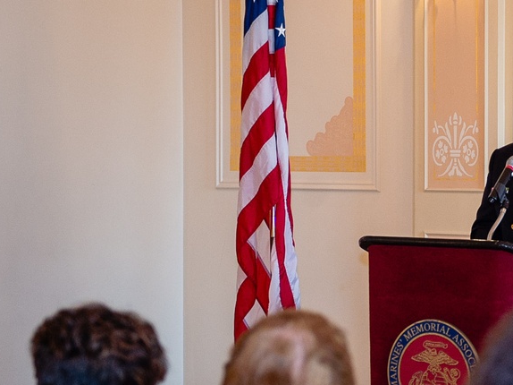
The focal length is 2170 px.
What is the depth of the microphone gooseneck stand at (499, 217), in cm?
785.9
